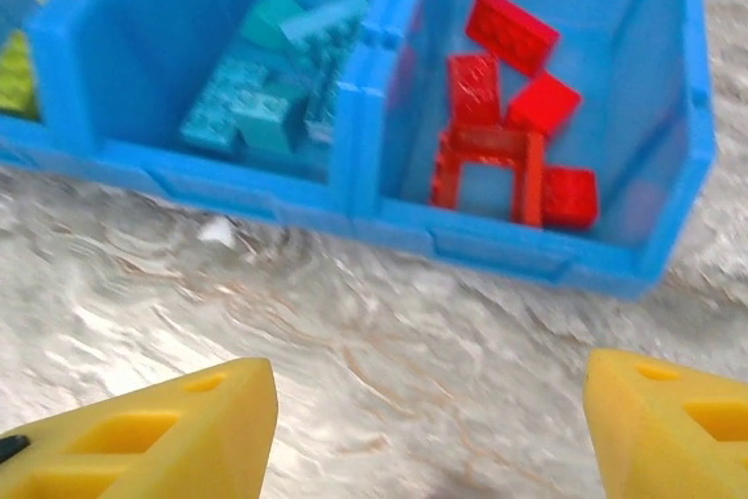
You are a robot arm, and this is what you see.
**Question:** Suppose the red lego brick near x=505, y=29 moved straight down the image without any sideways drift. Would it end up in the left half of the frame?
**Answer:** No.

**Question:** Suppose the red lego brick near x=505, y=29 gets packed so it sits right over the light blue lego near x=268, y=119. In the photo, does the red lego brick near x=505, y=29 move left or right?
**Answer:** Left.

